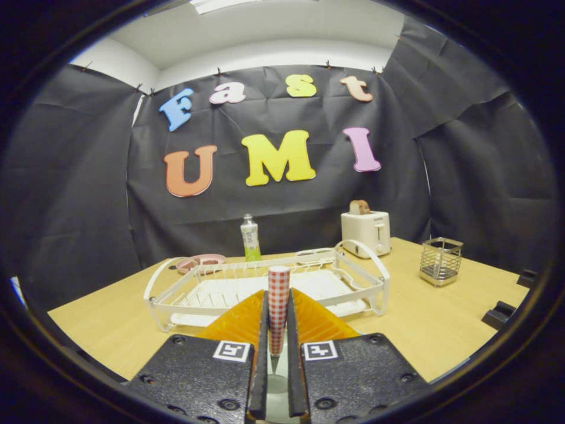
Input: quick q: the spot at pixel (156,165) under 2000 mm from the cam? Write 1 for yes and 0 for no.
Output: 1
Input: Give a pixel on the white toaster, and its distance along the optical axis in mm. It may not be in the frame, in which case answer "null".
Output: (366,231), 585 mm
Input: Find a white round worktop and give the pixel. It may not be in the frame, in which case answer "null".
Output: null
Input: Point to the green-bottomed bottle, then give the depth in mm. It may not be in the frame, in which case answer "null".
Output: (250,238), 650 mm
